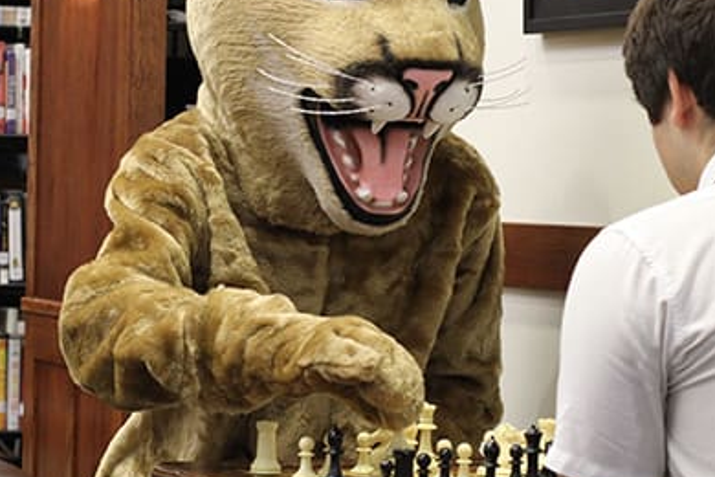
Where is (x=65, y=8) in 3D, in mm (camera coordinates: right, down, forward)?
(-705, -555, 4943)

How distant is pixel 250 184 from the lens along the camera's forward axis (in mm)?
2943

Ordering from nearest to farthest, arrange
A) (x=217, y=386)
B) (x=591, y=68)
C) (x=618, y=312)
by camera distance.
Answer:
(x=618, y=312) < (x=217, y=386) < (x=591, y=68)

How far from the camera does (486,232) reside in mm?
3091

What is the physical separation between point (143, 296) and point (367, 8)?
20.6 inches

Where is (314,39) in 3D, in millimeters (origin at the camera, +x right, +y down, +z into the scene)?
(-60, -276, 2835)

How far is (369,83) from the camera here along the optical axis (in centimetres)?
279

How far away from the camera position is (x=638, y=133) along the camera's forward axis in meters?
3.17

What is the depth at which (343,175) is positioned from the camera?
113 inches

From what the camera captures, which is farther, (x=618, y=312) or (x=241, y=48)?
(x=241, y=48)

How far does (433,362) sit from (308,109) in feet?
1.59

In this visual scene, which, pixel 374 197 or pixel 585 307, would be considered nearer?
pixel 585 307

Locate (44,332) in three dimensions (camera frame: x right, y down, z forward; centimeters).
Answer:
(-77, 23, 504)

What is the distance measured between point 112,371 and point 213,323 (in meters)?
0.20

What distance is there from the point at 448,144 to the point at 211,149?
15.1 inches

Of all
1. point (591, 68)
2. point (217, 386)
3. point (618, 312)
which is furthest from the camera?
point (591, 68)

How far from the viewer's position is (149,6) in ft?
14.4

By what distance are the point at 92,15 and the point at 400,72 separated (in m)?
2.06

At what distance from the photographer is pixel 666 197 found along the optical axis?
10.2 feet

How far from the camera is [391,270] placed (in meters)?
3.01

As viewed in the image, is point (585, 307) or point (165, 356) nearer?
point (585, 307)

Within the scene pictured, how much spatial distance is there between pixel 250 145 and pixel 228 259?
0.62 feet

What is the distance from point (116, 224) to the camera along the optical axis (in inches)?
111
